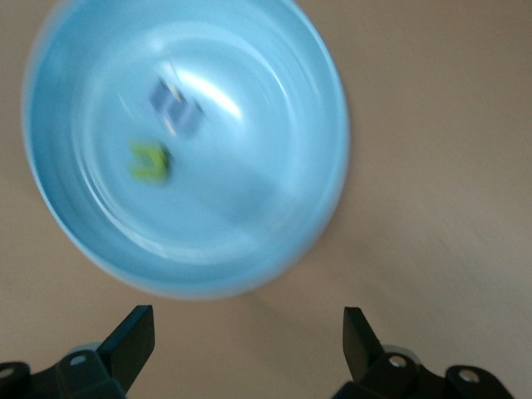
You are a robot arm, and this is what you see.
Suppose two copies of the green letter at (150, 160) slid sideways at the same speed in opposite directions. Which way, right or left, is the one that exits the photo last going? right
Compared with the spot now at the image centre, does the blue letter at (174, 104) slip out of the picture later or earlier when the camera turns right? earlier
